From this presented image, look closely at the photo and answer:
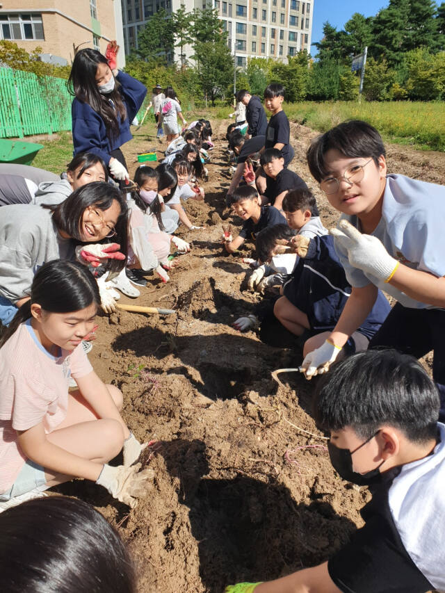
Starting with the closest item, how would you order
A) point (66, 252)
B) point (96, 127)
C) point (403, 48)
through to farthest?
point (66, 252) → point (96, 127) → point (403, 48)

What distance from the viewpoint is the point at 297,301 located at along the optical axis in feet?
10.4

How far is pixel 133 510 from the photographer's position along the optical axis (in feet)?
6.34

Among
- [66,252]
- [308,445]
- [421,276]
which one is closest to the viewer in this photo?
[421,276]

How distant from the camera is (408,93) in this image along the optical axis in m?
33.2

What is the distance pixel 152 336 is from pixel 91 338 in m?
0.53

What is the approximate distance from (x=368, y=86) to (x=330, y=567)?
40.3 m

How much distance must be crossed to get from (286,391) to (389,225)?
52.9 inches

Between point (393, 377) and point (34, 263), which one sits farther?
point (34, 263)

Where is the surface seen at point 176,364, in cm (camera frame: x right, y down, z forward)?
(-34, 50, 303)

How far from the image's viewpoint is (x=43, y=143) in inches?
476

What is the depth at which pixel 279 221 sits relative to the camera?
4.36m

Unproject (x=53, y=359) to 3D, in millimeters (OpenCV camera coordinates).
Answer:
(-761, 281, 1841)

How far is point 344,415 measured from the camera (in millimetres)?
1142

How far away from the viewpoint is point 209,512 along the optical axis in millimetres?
2002

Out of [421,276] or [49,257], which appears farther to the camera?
[49,257]

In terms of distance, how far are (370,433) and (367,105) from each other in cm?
2748

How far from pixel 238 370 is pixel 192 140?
290 inches

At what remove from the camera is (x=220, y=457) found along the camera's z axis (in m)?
2.10

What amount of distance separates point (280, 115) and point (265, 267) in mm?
2676

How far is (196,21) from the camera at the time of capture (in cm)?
4103

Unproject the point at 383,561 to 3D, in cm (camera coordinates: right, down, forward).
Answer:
(38, 63, 97)

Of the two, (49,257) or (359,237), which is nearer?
(359,237)
